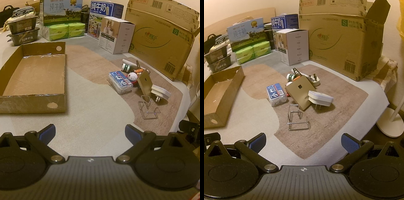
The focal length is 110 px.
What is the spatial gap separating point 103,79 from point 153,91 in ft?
0.59

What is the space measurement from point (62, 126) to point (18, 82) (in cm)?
22.8

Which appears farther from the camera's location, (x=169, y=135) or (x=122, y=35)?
(x=122, y=35)

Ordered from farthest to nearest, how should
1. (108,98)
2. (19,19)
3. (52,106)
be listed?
(19,19) → (108,98) → (52,106)

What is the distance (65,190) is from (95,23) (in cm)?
83.5

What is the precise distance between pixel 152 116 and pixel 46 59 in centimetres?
46.0

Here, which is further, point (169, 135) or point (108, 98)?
point (108, 98)

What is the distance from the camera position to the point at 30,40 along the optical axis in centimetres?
56.0

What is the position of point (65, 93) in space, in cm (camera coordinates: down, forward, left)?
(-2.1, 32.7, 10.1)

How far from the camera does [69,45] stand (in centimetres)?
58.0

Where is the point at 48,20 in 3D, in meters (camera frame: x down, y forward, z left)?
(-0.498, 0.534, 0.311)

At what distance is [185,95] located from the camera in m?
0.46

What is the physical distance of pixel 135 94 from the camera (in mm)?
379

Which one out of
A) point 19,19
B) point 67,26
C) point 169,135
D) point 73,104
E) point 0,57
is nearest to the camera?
point 169,135

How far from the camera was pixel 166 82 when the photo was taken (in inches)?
19.12

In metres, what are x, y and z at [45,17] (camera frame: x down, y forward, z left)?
(-0.503, 0.507, 0.325)

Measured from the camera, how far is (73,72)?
40.0cm

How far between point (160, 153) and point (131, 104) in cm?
29.1

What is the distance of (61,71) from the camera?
392 millimetres

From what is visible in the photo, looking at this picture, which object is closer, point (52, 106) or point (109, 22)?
point (52, 106)

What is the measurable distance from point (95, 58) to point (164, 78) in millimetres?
359

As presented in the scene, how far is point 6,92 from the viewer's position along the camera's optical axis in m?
0.27

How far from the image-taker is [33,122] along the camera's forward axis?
240 mm
